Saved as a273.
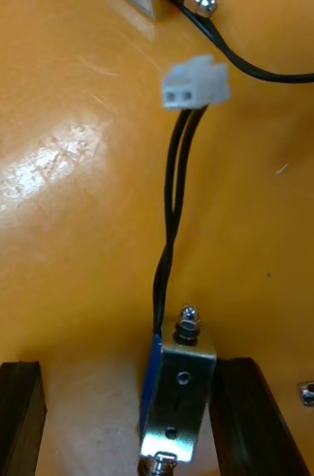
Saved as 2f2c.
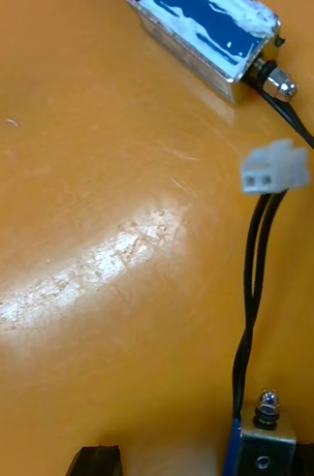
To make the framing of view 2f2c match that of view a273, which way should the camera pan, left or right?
right

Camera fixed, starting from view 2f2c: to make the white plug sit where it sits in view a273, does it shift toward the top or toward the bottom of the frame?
toward the top

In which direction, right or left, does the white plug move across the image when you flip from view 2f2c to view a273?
left

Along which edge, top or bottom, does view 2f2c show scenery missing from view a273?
top

